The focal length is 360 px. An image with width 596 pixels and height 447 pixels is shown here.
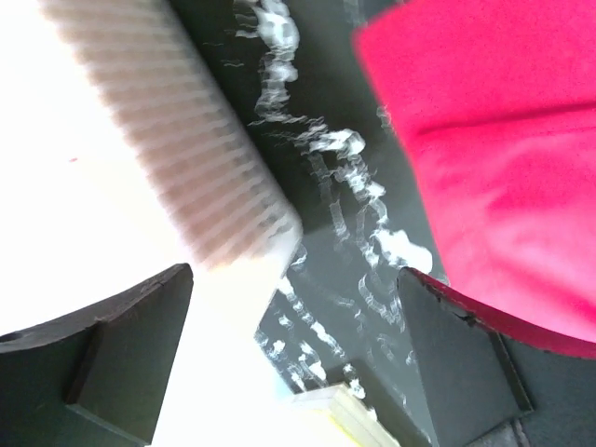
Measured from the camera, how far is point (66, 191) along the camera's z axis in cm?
34.8

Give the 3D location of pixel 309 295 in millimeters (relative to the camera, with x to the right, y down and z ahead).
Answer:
(9, 57, 303)

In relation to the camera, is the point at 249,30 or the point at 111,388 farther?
the point at 249,30

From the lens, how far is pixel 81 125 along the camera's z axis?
0.150 metres

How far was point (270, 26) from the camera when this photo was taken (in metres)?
0.199

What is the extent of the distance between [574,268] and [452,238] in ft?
0.181

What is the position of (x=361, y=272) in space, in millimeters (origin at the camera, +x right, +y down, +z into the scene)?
(43, 32, 253)

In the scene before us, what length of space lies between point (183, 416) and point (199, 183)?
0.974ft

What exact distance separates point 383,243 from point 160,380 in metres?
0.154

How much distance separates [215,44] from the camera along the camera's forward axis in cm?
22.8

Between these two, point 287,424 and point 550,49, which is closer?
point 550,49

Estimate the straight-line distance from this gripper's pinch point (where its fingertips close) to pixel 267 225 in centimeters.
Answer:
7.4

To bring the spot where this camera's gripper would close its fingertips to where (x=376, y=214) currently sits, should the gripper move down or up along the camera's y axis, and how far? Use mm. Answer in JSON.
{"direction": "up", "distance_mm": 27}

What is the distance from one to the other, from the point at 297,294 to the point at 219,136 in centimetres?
15.6

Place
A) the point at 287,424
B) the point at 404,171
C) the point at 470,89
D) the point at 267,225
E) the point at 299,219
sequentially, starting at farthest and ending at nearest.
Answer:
the point at 287,424
the point at 299,219
the point at 267,225
the point at 404,171
the point at 470,89

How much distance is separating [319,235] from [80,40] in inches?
6.84

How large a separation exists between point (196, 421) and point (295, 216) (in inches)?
10.63

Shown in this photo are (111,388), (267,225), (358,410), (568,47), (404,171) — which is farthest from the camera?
(358,410)

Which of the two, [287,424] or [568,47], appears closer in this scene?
[568,47]

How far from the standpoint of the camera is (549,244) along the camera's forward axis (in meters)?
0.167

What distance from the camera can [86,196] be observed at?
355 millimetres

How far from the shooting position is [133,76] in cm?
17.6

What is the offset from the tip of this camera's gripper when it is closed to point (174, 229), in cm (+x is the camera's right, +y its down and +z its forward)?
(-5.2, -1.8, 0.8)

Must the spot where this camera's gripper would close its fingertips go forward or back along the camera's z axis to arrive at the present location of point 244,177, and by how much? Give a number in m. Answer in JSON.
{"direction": "forward", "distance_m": 0.069}

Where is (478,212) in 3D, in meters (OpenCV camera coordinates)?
(0.089, -0.007, 0.180)

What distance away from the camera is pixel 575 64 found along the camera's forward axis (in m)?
0.131

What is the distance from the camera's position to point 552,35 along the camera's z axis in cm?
13.1
